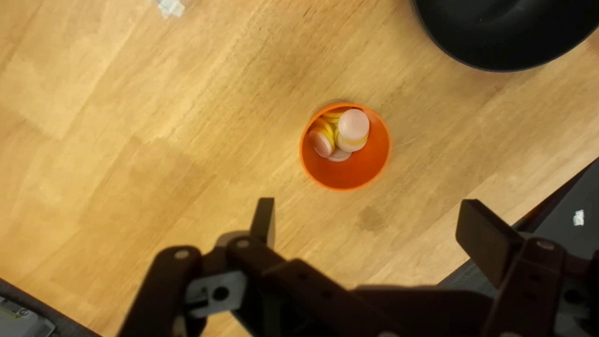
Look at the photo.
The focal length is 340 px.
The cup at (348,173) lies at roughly 32.8 centimeters from the camera.
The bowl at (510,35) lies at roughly 31.8 centimeters from the camera.
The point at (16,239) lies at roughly 42.0 centimeters from the camera.
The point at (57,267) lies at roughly 43.5 centimeters from the camera.
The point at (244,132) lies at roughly 37.1 centimeters from the camera.
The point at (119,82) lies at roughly 35.3 centimeters from the camera.
